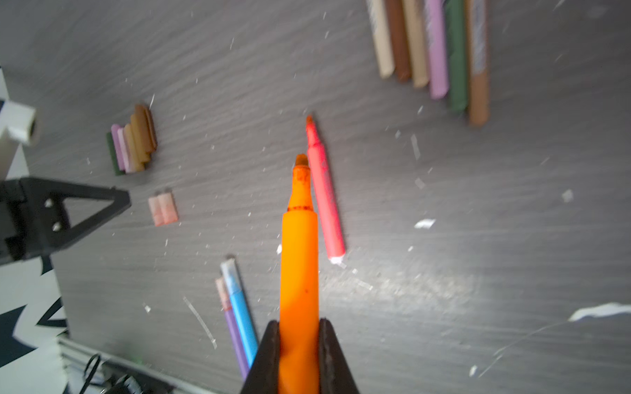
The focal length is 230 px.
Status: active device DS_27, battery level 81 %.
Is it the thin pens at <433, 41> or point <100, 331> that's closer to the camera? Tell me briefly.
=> The closer one is the thin pens at <433, 41>.
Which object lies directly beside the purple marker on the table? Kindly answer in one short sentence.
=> A blue marker lies directly beside the purple marker.
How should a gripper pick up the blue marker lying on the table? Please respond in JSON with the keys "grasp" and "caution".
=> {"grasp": "close the jaws across the narrow width of the barrel, near its middle", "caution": "avoid disturbing the purple marker lying beside it"}
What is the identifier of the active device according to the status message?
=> DS_27
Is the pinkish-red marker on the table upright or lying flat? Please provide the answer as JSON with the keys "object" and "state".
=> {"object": "pinkish-red marker", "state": "lying flat"}
